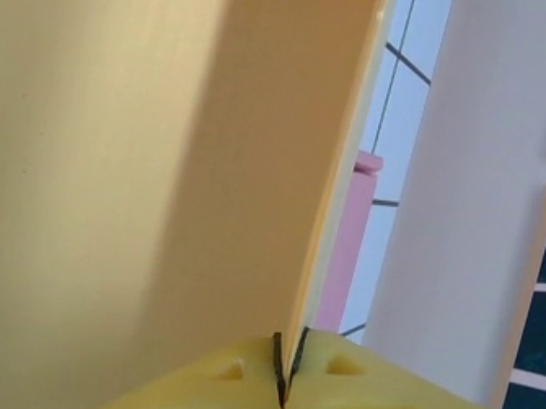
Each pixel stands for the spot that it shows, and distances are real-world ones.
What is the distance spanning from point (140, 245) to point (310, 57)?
0.05 metres

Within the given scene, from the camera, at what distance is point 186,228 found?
0.12 m

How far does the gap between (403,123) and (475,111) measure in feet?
0.30

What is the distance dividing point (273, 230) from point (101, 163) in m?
0.03

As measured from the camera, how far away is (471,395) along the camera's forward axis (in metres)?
0.53

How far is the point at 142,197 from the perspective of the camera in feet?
0.39

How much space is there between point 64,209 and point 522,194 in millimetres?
459

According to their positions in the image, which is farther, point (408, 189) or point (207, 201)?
point (408, 189)

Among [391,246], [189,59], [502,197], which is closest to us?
[189,59]

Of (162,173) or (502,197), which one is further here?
(502,197)

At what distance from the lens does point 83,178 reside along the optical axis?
0.12m

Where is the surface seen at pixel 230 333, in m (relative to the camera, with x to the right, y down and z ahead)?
(-0.008, 0.023, 0.118)

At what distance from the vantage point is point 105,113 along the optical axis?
118 mm

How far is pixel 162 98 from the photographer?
116 millimetres

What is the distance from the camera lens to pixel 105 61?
4.57 inches

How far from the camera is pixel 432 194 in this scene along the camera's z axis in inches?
21.30

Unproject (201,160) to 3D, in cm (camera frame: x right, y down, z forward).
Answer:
(-1.3, -0.8, 11.6)

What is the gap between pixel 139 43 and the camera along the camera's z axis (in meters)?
0.12

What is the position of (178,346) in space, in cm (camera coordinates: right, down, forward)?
(-1.7, 2.6, 12.1)

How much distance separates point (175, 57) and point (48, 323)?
56 mm

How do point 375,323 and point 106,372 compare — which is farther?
point 375,323

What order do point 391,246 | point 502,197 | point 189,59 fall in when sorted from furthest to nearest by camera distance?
point 391,246
point 502,197
point 189,59

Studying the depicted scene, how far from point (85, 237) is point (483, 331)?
1.516 ft
